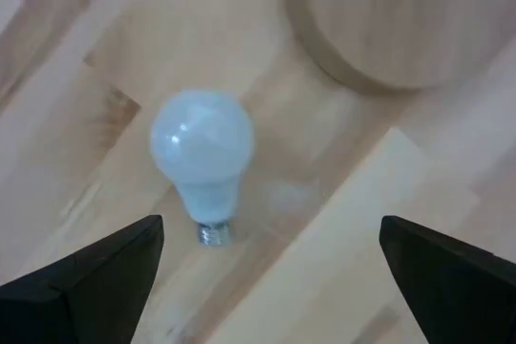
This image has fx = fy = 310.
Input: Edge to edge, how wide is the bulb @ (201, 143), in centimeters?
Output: Approx. 4.7 centimeters.
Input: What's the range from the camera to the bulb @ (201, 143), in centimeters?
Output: Approx. 16.1 centimeters.
